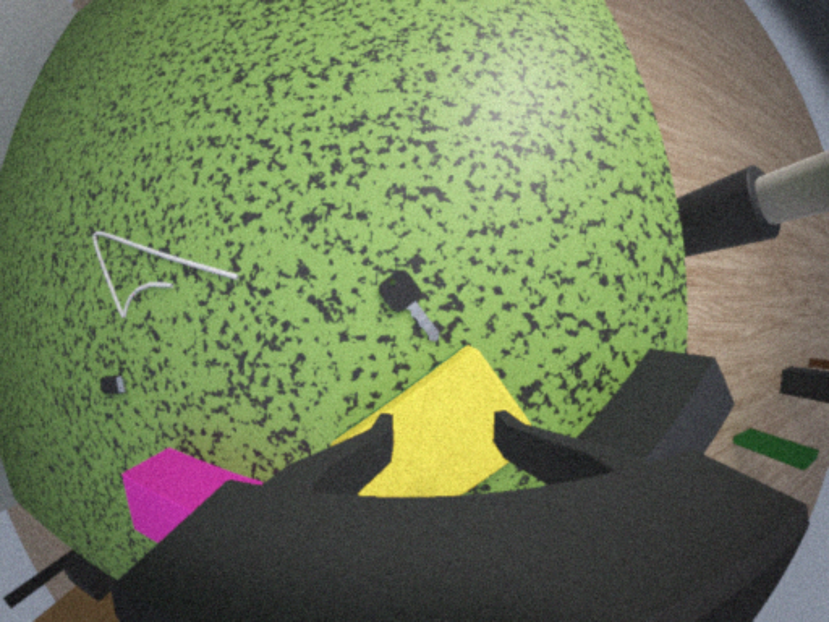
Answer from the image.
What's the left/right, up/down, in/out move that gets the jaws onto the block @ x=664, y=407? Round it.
right by 15 centimeters, down by 1 centimeter and forward by 3 centimeters

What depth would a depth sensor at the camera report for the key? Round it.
21 centimeters

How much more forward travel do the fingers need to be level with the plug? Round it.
7 centimeters

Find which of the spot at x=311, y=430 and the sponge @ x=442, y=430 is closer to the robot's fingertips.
the sponge @ x=442, y=430

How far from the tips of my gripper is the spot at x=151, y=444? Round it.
27 centimeters

